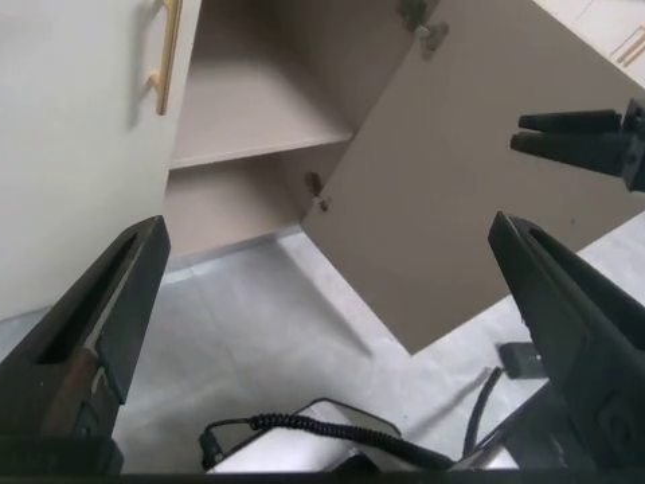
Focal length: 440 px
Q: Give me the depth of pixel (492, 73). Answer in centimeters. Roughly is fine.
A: 62 centimeters
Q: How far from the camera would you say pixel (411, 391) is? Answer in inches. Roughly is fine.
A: 43 inches
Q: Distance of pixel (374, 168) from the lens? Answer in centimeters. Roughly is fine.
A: 84 centimeters
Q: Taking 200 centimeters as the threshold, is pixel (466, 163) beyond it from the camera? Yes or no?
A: No
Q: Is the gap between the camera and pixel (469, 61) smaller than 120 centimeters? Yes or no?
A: Yes
